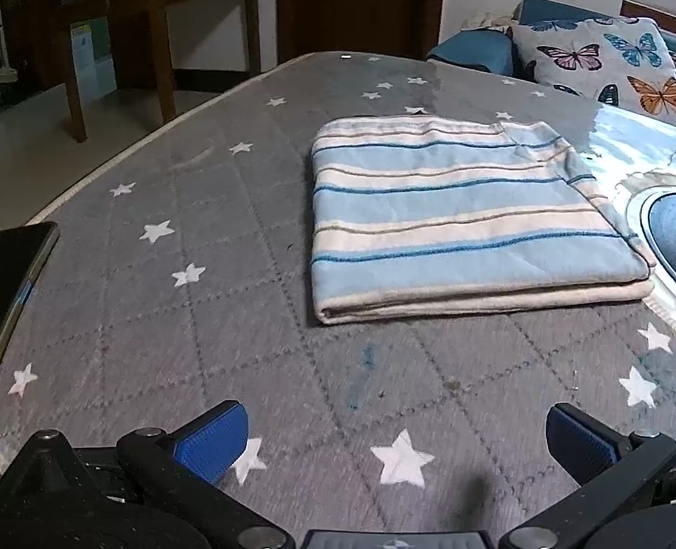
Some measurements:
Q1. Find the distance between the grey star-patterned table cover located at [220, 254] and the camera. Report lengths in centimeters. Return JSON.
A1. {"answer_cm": 29.1}

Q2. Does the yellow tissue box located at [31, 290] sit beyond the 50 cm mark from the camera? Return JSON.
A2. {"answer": null}

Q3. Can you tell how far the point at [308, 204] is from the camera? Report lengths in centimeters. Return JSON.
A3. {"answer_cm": 33.4}

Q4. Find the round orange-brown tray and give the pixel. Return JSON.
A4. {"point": null}

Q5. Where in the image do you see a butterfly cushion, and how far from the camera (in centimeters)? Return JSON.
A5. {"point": [608, 64], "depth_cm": 127.8}

